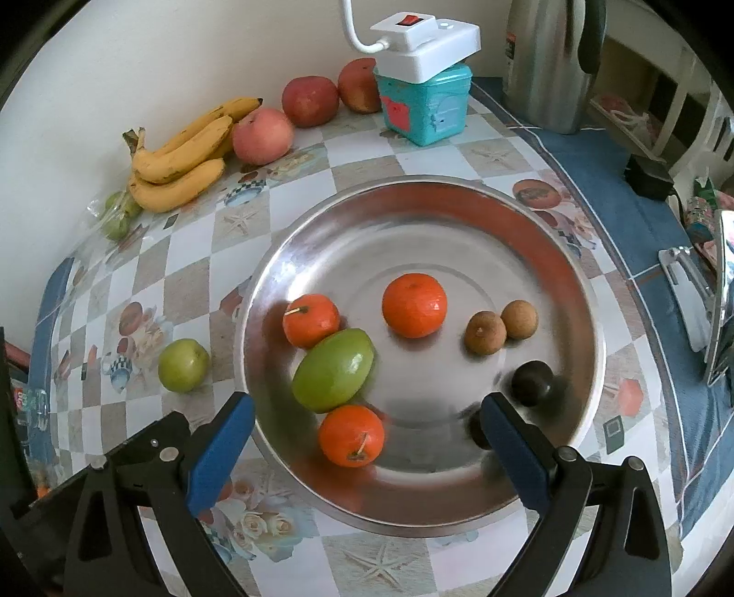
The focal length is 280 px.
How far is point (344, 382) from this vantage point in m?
0.149

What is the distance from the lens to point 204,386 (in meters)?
0.191

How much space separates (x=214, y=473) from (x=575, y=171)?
0.367m

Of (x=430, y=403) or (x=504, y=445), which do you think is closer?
(x=504, y=445)

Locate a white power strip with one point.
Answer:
[430, 52]

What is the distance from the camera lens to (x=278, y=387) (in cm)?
16.9

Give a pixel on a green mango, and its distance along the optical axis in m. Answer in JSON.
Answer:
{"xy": [334, 370], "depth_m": 0.149}

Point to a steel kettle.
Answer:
[548,64]

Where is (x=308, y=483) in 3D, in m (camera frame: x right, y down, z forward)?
(-0.030, 0.089, 0.129)

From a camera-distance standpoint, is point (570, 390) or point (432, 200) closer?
point (570, 390)

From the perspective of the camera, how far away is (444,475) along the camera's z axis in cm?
14.3

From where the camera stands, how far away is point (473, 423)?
0.145m

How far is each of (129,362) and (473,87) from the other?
56.7 cm

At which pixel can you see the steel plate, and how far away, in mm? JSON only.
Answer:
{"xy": [528, 221], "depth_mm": 163}

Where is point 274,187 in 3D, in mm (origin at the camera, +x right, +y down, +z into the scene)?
(-92, -130, 253)

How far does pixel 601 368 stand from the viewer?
119mm

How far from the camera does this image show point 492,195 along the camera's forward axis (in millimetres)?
172

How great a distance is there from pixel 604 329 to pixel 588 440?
0.083 m

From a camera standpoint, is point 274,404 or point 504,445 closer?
point 504,445

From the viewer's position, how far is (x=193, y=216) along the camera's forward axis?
0.862 feet

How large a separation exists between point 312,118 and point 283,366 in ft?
0.938
